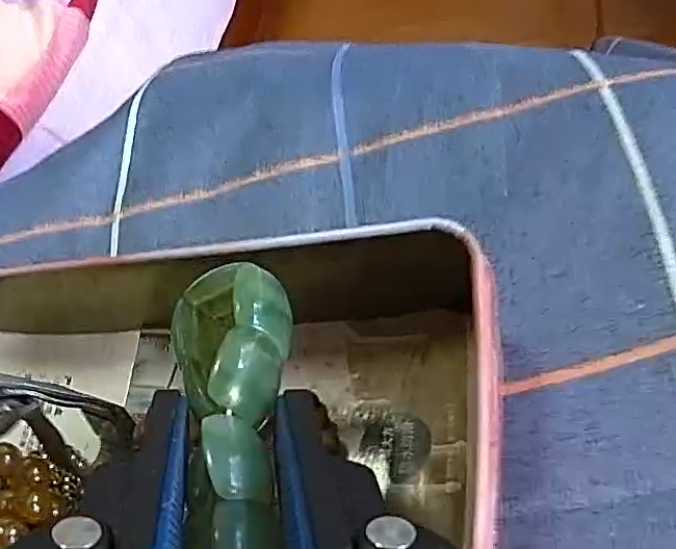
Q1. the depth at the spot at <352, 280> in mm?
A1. I'd estimate 157 mm.

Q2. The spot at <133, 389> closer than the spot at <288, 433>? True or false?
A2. False

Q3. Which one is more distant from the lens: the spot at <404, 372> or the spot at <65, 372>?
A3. That's the spot at <65, 372>.

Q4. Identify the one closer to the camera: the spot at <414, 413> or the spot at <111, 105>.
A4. The spot at <414, 413> is in front.

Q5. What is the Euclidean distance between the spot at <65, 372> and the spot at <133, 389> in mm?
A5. 31 mm

